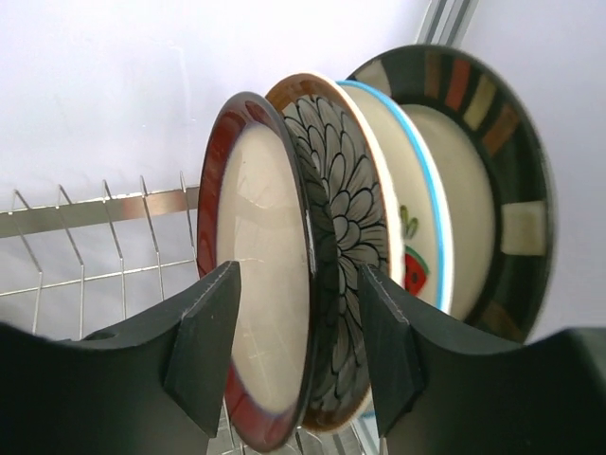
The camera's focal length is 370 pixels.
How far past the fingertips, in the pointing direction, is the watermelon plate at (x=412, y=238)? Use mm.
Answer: 30
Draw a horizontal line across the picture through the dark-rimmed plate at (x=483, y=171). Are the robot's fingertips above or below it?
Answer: Below.
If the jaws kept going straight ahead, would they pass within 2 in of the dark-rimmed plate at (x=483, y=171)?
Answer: Nope.
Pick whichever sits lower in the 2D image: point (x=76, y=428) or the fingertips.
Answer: Point (x=76, y=428).
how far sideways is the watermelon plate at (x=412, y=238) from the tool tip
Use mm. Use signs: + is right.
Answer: +55
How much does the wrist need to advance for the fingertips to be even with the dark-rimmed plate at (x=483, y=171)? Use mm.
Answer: 60
